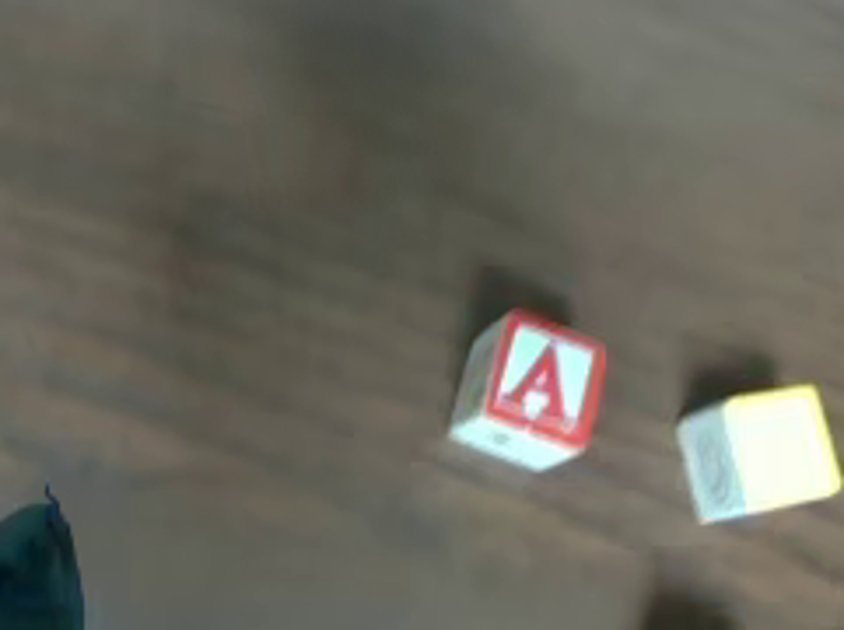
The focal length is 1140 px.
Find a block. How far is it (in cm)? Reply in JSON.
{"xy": [758, 435], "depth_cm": 30.6}
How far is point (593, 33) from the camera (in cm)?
37.9
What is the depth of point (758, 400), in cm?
31.0
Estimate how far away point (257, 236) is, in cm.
31.8
